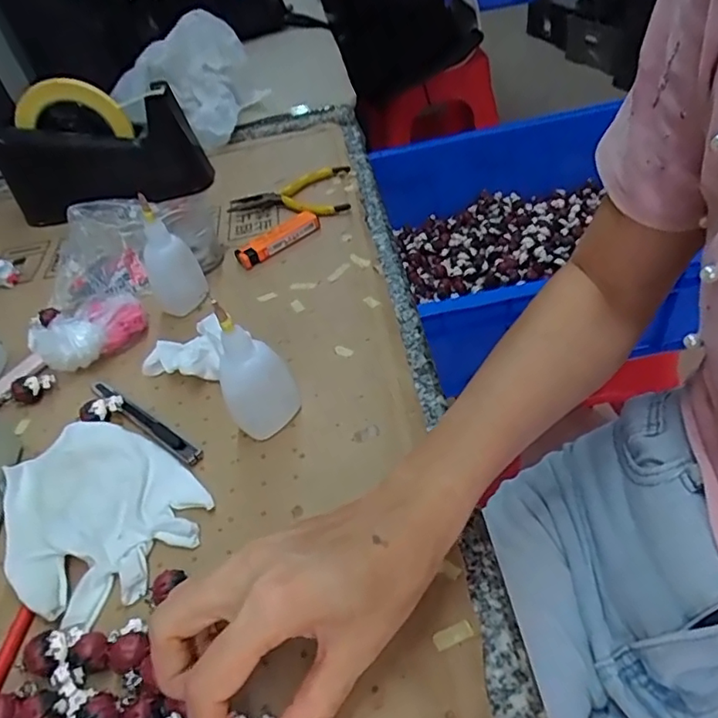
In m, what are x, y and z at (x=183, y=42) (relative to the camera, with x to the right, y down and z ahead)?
(-0.206, -0.370, 0.672)

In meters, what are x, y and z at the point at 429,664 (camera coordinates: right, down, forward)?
(0.033, 0.142, 0.266)

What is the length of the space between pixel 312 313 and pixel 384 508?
0.716 feet

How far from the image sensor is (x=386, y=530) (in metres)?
0.251

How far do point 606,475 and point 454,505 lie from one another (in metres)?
0.189

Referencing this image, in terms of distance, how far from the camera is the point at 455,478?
0.275 m

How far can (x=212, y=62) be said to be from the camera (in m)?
0.698

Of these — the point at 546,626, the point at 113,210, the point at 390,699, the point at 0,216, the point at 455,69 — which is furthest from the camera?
the point at 455,69

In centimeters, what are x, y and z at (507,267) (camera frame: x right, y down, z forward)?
(20.0, -12.3, 77.5)

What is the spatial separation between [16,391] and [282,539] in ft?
0.940

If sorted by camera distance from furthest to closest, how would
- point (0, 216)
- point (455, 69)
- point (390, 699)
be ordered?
point (455, 69) > point (0, 216) > point (390, 699)

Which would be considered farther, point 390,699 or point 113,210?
point 113,210

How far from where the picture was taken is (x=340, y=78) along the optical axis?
33.82 inches

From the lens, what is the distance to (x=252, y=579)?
0.232 m

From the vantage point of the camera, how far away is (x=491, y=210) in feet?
2.979

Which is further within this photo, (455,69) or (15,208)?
(455,69)

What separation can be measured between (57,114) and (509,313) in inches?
20.55

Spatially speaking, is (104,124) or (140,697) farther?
(104,124)

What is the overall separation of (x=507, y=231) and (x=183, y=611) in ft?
2.392

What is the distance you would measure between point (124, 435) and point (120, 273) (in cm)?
19.1

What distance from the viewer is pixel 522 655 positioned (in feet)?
0.888

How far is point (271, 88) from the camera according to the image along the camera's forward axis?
0.767 metres

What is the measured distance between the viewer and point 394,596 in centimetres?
24.3
